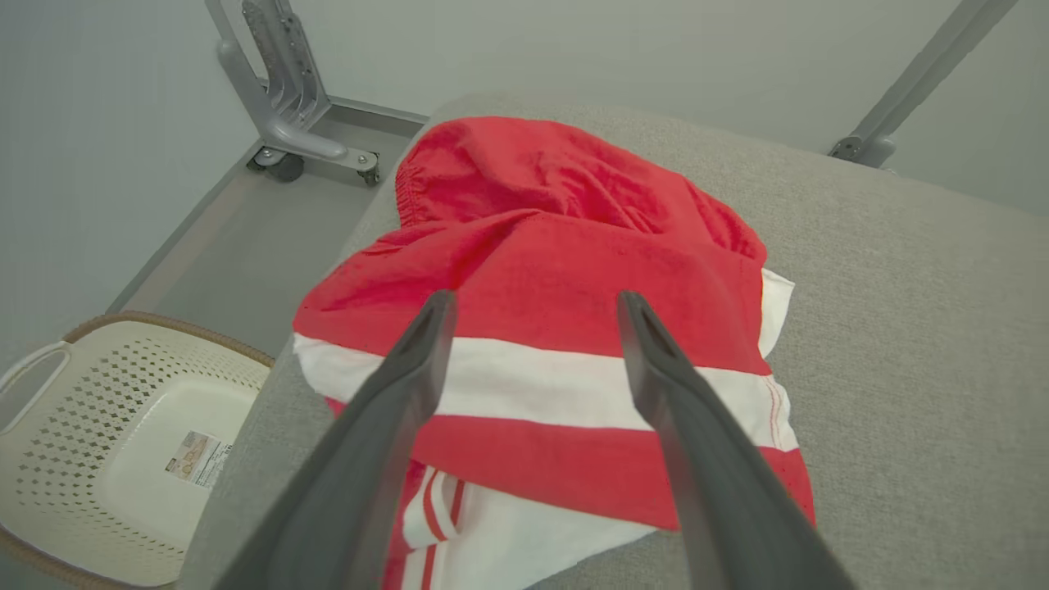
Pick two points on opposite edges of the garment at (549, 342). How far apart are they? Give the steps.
Actual size ≈ 27.1 cm
Edges: (499, 118), (596, 550)
Size in the image = √((596 − 499)² + (550 − 118)²) = 443 px
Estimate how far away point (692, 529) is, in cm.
6.5
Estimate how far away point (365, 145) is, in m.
0.80
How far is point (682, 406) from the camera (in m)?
0.08
